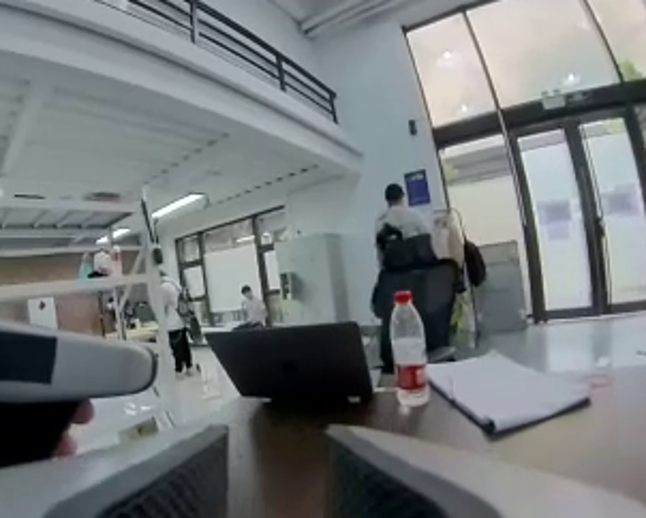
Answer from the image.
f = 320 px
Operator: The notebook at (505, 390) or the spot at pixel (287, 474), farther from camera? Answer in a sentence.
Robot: Of the notebook at (505, 390) and the spot at pixel (287, 474), the camera is farther from the notebook at (505, 390).
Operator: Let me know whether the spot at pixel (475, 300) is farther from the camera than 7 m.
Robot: Nope.
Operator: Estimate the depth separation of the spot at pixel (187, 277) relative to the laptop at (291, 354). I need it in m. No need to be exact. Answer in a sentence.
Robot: The range offset of the spot at pixel (187, 277) beyond the laptop at (291, 354) is 4.9 m.
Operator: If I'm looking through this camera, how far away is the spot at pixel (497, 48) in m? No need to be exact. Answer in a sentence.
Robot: The depth of the spot at pixel (497, 48) is 3.6 m.
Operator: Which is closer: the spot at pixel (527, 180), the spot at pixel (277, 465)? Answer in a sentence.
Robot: From the camera's viewpoint, the closer of the spot at pixel (527, 180) and the spot at pixel (277, 465) is the spot at pixel (277, 465).
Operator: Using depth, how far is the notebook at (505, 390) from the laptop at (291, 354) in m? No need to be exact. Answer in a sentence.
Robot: In the real scene, the notebook at (505, 390) and the laptop at (291, 354) are separated by 0.4 m, point to point.
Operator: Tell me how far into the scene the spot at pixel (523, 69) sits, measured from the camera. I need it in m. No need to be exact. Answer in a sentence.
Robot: The distance between the lens and the spot at pixel (523, 69) is 3.5 m.
